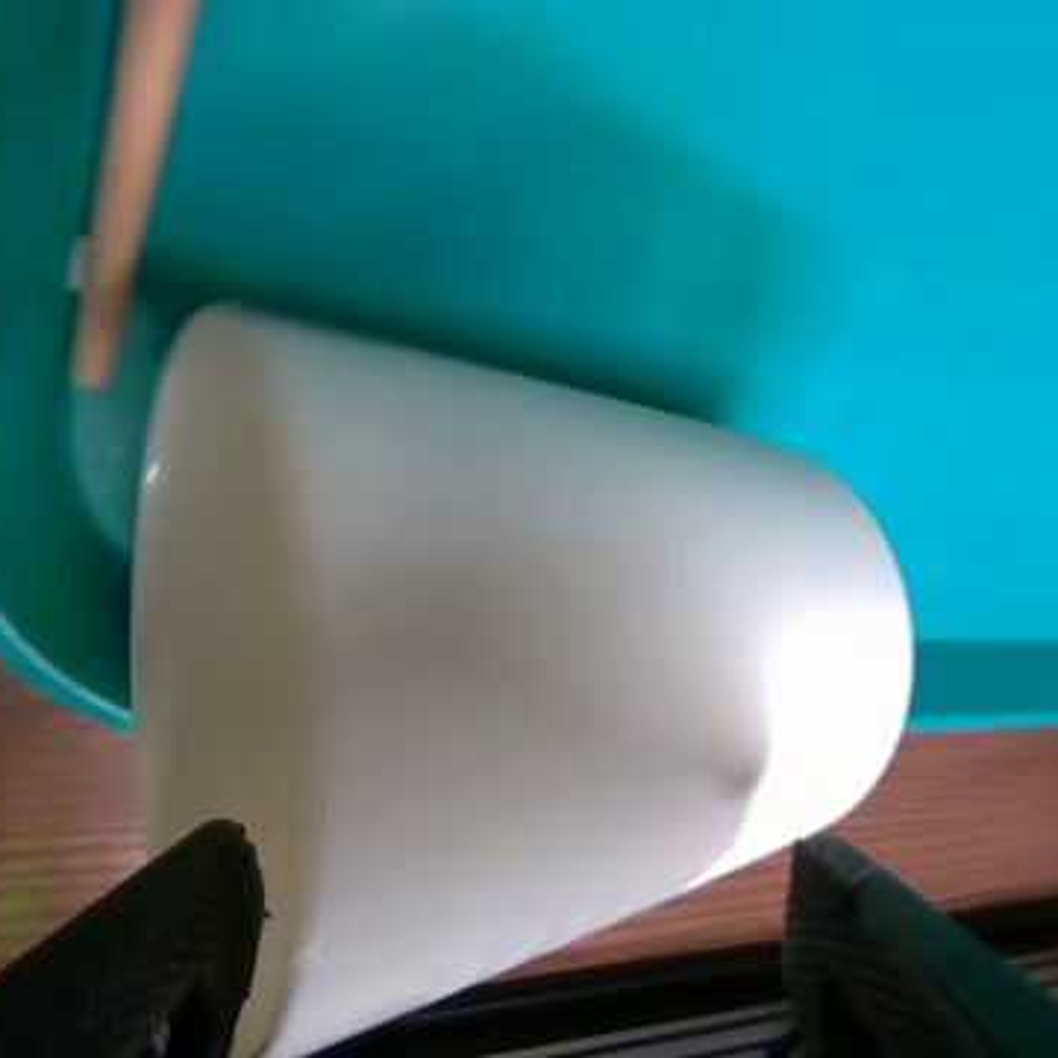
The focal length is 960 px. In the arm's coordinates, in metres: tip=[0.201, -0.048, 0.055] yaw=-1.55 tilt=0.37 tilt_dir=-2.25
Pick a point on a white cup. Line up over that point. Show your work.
White cup: at (527, 645)
Where the gripper would land: (394, 481)
Error right in the image: about 0.003 m
Error up in the image: about 0.022 m, ignoring height (the point only appears below the landing spot because of the viewpoint)
Image right, in the arm's axes = (cos(yaw), sin(yaw)) = (cos(-1.55), sin(-1.55)) = (0.021, -1.000)
Image up, in the arm's axes = (-sin(yaw), cos(yaw)) = (1.000, 0.021)
Move = error right * image right + error up * image up = 0.003 * (0.021, -1.000) + 0.022 * (1.000, 0.021) = (0.022, -0.003) m
New position = tip + move = (0.201, -0.048) + (0.022, -0.003) = (0.223, -0.051) m
Distance to move = sqrt(0.022^2 + (-0.003)^2) = 0.022 m
Lined up before the move (within 0.02 m)? 0.022 >= 0.02, so no
